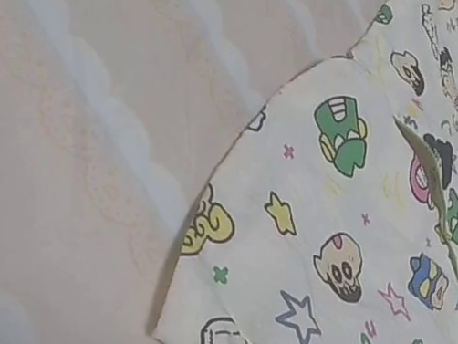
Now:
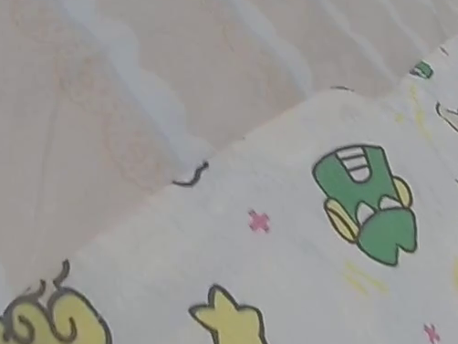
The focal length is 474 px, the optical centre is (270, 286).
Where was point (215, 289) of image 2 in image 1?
[272, 194]
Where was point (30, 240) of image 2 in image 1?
[188, 166]
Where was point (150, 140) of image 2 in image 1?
[235, 96]
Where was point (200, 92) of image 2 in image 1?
[256, 56]
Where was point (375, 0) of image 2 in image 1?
out of view
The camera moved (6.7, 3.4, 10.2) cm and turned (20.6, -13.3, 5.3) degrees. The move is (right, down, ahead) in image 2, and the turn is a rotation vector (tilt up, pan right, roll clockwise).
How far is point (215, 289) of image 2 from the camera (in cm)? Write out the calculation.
Match in image 1: (272, 194)
Lens distortion: small
Without the rotation = (272, 194) rotated by (-20.6, 13.3, -5.3) degrees = (384, 362)
Disparity in x = 384 − 215 = 169 px
Pixels from centre = 384 − 270 = 114 px
Depth = (focal length × move right − pixels from centre × move ahead) ÷ disparity = (474 × 6.7 − 114 × 10.2) ÷ 169 = (3175.8 − 1162.8) ÷ 169 = 2013 ÷ 169 = 11.9 cm
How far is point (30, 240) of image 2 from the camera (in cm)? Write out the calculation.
Match in image 1: (188, 166)
Lens distortion: too large to triangulate
Depth by eye ≈ 10.4 cm
